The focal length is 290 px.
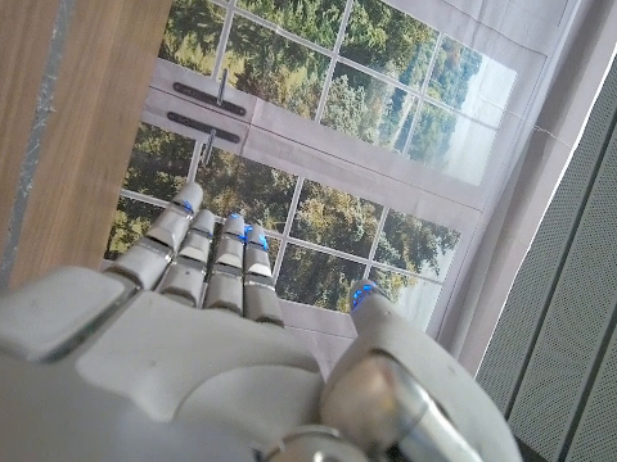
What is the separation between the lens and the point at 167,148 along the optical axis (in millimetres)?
480

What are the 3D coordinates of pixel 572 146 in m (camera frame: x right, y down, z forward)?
(0.579, -0.171, 0.710)

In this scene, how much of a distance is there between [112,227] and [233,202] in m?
0.211

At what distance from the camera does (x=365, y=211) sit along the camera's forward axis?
615 millimetres

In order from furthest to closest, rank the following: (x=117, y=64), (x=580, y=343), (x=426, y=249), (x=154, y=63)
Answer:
(x=580, y=343) > (x=426, y=249) > (x=154, y=63) > (x=117, y=64)

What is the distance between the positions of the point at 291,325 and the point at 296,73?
0.454 m

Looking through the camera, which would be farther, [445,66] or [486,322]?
[486,322]

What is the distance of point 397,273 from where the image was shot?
660 mm

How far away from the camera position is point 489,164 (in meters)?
0.683

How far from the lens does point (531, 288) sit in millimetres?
1352

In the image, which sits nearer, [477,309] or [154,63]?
[154,63]

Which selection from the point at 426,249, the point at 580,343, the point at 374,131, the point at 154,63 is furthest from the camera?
the point at 580,343

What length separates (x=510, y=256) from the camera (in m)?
0.714

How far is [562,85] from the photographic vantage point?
696 millimetres

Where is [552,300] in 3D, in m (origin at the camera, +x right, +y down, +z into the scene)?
(0.977, 0.266, 1.270)

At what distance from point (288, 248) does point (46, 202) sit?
0.387 metres

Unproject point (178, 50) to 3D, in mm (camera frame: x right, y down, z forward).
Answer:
(-220, -279, 469)

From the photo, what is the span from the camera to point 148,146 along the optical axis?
1.540 ft

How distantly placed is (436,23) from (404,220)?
357mm

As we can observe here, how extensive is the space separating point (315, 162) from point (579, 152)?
137.0cm

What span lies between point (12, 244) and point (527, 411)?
163.5cm

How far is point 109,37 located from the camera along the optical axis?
29.0cm

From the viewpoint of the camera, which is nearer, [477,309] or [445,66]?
[445,66]
